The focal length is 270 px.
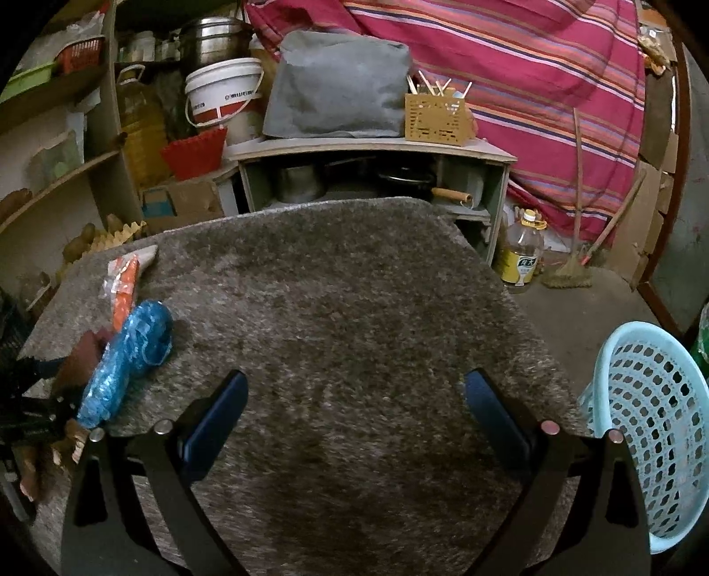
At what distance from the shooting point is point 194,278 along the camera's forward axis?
280mm

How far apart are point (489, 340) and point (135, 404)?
0.948 feet

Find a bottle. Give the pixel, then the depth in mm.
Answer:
[523, 252], 897 mm

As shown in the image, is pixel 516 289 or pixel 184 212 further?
pixel 516 289

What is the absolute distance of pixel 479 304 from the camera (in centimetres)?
22.1

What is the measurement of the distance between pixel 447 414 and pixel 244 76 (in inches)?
41.07

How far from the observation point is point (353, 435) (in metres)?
0.14

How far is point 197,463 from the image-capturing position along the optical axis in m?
0.06

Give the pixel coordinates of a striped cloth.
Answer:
[531,66]

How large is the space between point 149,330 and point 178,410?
68 millimetres

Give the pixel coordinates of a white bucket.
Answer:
(221,97)

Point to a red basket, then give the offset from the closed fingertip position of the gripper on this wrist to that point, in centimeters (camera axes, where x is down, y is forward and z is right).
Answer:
(194, 150), offset (-43.8, 47.6, -46.3)

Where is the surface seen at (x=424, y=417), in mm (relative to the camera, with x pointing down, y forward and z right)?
(77, 150, 42)

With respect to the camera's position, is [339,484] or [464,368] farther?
[464,368]

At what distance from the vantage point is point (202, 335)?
0.21 metres

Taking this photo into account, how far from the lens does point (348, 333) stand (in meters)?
0.21

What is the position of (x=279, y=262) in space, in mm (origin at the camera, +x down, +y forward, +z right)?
(-32, 292, -84)

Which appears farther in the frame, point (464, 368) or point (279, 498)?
point (464, 368)

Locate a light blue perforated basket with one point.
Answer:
[647, 425]

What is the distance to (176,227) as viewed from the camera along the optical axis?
2.192 feet

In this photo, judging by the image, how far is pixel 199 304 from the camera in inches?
9.64

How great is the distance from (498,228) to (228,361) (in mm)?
759
